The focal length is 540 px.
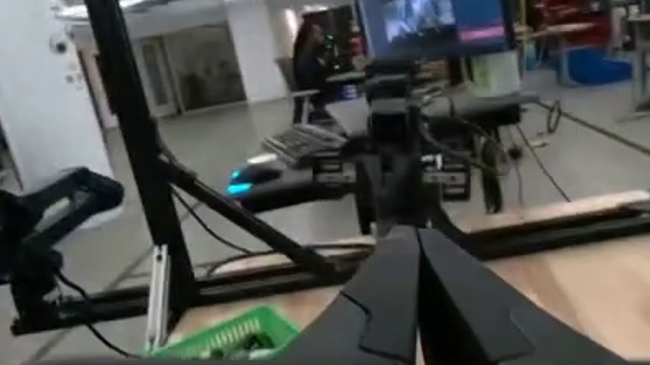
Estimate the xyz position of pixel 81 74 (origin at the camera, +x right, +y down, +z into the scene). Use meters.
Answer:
(-1.851, -0.829, 4.170)

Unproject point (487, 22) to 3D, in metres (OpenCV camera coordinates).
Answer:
(0.330, -0.325, 1.040)

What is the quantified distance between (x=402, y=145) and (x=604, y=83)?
5708 mm

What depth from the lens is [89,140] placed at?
421.2 centimetres

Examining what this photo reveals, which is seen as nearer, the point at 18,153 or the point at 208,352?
the point at 208,352

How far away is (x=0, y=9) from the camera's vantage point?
3.862 meters

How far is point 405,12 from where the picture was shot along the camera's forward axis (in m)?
1.327

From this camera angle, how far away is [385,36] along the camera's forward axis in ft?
4.747

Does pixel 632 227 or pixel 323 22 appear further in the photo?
pixel 323 22

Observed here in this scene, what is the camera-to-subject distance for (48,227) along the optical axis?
2.894ft

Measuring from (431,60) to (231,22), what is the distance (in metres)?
4.195

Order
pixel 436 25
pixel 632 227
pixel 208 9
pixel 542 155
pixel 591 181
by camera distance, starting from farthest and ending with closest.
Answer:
pixel 208 9
pixel 542 155
pixel 591 181
pixel 436 25
pixel 632 227

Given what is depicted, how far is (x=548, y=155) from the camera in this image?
3.920 meters

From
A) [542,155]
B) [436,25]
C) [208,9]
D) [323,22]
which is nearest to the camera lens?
[436,25]

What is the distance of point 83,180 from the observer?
0.990 metres

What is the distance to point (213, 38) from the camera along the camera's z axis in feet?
16.784

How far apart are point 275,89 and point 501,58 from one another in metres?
4.157

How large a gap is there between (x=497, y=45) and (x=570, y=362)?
107.3 centimetres

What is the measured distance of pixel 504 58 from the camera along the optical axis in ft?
3.863

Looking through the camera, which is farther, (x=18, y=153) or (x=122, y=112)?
(x=18, y=153)

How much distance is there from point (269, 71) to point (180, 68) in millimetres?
836

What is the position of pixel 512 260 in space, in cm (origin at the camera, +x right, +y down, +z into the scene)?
(27.3, 11.3, 75.8)

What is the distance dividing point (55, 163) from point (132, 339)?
147.62 inches
